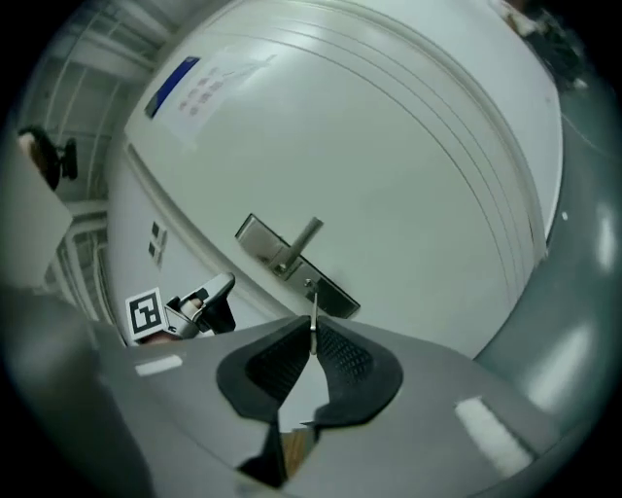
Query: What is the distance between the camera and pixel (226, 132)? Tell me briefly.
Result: About 26.8 centimetres from the camera.
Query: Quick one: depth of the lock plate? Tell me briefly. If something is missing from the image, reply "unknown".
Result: Roughly 31.3 centimetres from the viewpoint.
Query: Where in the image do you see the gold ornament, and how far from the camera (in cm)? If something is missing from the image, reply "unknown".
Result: unknown
